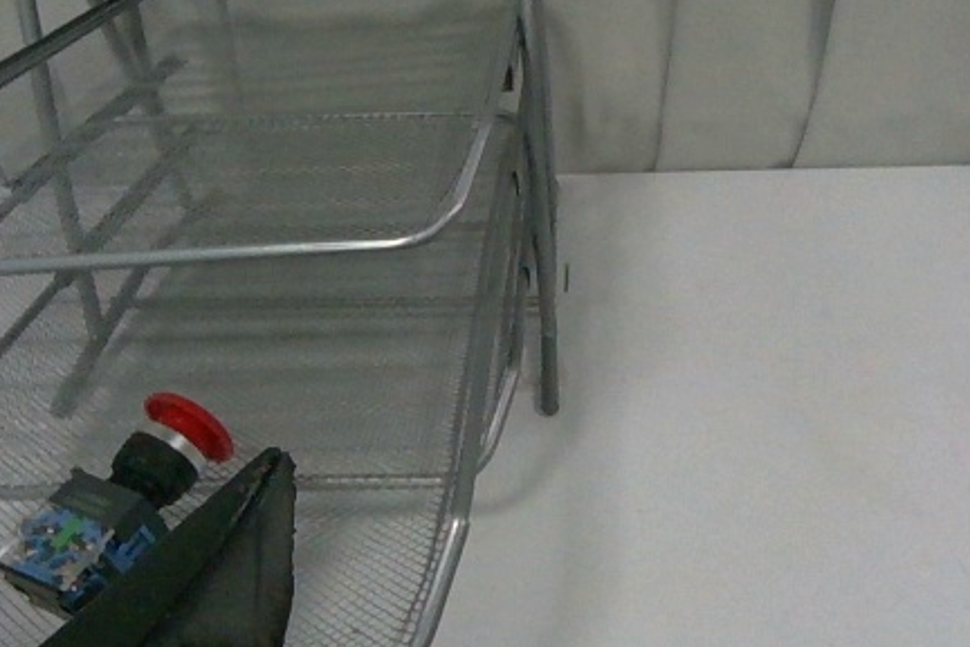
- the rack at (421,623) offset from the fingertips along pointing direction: 0.094 metres
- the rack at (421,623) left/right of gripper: left
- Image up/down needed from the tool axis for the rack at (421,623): down
